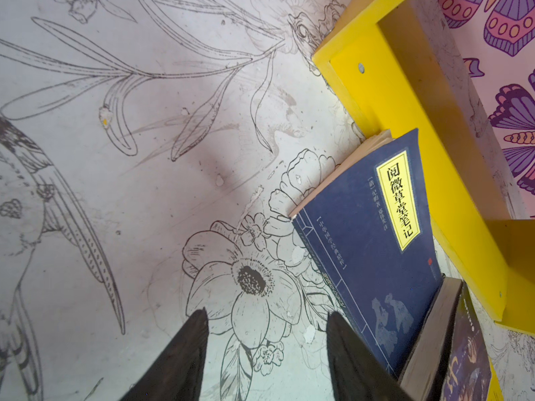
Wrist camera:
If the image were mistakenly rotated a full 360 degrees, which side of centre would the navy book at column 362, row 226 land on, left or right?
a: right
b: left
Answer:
a
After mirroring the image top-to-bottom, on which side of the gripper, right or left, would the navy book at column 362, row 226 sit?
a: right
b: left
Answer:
a
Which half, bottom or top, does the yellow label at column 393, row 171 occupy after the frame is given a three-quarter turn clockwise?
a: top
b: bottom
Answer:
a
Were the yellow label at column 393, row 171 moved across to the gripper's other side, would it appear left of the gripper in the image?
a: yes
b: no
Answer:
a
